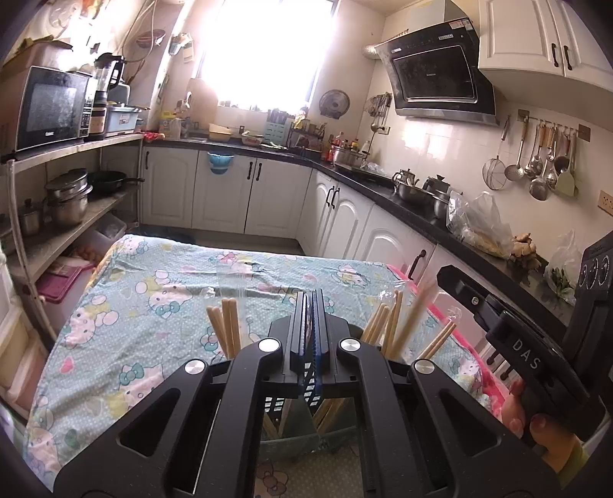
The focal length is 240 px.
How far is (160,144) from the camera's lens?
1.272m

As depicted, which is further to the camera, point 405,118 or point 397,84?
point 405,118

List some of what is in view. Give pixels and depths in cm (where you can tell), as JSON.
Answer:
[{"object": "microwave", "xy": [50, 103]}, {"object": "black counter", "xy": [383, 192]}, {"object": "light-blue cartoon-print cloth", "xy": [153, 290], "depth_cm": 36.5}, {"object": "dark slotted utensil holder", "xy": [281, 411]}]

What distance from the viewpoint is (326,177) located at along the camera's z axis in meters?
1.449

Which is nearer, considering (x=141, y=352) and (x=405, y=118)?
(x=141, y=352)

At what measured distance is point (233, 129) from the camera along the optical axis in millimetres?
1839

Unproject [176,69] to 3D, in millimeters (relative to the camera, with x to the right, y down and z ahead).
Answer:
(-1140, -1537, 1412)

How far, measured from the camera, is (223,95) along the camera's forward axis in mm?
1746

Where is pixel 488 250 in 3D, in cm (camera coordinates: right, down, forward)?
(51.4, 1.7, 52.1)

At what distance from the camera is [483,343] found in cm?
44.1

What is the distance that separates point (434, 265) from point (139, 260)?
785 mm

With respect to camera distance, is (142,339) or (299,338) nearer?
(299,338)

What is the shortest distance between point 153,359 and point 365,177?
1321mm

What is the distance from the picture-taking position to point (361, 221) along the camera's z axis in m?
1.063

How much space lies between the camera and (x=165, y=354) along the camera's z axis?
0.859 feet

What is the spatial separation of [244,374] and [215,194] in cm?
166.2

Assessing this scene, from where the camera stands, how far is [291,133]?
1968 mm

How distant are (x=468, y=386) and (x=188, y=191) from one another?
5.748ft
